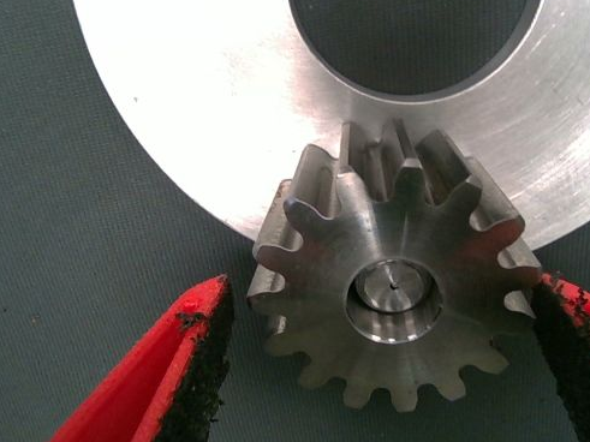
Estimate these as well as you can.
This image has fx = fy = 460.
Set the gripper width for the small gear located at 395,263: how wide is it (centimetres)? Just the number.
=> 5.0
